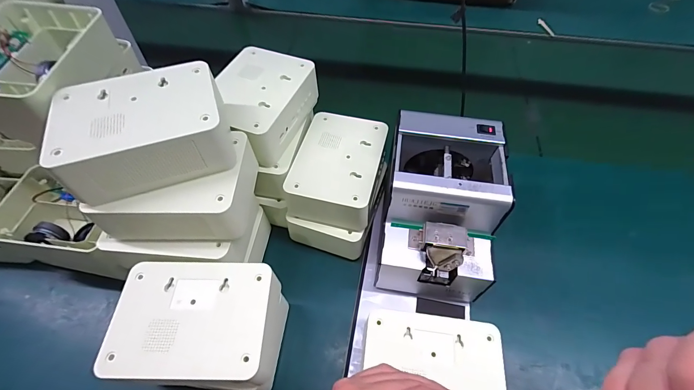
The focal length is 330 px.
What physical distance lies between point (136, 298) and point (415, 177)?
0.298 meters

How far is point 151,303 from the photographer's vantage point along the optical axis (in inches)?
12.27

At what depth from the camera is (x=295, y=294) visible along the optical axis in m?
0.423

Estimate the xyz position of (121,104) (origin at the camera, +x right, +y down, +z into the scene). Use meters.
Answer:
(-0.201, -0.080, 0.297)

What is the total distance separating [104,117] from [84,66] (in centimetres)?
10.7

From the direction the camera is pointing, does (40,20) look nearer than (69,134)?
No

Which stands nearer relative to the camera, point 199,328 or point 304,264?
point 199,328

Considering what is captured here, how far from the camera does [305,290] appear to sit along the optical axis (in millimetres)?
428

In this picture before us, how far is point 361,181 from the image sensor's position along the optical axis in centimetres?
39.1

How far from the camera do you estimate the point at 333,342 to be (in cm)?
39.4

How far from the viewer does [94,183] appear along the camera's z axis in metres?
0.282

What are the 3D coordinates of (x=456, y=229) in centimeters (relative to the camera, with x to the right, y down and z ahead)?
(12.0, 3.8, 36.5)

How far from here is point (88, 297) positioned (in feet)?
1.391

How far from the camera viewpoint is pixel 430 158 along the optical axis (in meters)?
0.423

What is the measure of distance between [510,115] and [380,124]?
353 mm

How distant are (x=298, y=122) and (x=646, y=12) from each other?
39.97 inches

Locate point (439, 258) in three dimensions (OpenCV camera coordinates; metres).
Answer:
(0.100, 0.069, 0.363)

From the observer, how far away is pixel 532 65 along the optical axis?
736mm

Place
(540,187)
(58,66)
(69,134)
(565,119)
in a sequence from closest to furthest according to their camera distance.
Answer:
(69,134)
(58,66)
(540,187)
(565,119)

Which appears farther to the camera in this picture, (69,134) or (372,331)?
(372,331)

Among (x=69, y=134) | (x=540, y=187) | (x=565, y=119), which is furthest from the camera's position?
(x=565, y=119)

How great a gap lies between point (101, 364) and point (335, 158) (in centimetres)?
29.8

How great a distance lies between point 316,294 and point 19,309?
14.34 inches
